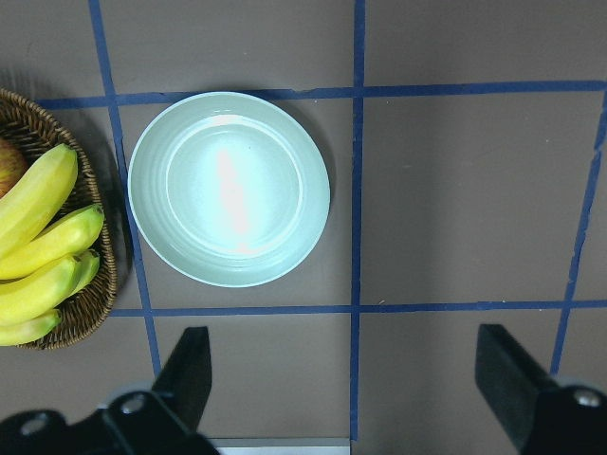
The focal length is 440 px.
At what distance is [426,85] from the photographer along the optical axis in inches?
16.50

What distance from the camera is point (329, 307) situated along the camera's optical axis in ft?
1.653

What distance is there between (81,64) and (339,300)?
35.2cm

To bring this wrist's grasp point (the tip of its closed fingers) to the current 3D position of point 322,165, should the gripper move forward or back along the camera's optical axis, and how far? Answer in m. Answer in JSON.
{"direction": "forward", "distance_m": 0.266}

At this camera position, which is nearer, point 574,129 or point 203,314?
point 574,129

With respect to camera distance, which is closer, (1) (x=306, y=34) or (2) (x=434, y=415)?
(1) (x=306, y=34)

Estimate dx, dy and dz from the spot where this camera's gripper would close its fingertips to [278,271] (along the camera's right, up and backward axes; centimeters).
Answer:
(-4.5, -0.9, -30.1)

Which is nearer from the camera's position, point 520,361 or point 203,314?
point 520,361

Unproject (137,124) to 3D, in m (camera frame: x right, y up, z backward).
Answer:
(-0.171, 0.100, -0.435)

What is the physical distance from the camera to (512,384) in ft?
0.386

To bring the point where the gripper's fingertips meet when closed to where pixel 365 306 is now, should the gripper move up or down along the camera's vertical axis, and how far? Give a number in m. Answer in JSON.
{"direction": "down", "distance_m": 0.053}

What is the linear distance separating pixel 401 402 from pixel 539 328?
7.31 inches

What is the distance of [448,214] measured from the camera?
0.463 meters

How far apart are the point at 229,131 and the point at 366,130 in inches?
5.22

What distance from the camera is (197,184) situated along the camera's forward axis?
0.446 meters

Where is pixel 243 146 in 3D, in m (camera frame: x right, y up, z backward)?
(-0.066, 0.078, -0.433)

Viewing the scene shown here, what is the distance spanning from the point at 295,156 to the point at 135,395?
0.347 m

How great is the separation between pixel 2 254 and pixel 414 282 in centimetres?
40.2

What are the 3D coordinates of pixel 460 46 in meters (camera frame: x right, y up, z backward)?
(0.137, 0.165, -0.407)

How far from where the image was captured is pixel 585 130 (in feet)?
1.417

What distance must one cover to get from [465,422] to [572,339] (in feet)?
0.544

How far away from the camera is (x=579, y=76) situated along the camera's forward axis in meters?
0.415

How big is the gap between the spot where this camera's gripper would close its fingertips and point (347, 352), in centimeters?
38.4

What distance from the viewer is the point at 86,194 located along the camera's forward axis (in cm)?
42.8

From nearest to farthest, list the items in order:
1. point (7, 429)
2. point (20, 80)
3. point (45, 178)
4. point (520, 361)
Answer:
1. point (7, 429)
2. point (520, 361)
3. point (45, 178)
4. point (20, 80)

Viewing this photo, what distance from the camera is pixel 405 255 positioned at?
0.480 metres

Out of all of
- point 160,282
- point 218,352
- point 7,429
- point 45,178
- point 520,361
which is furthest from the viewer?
point 218,352
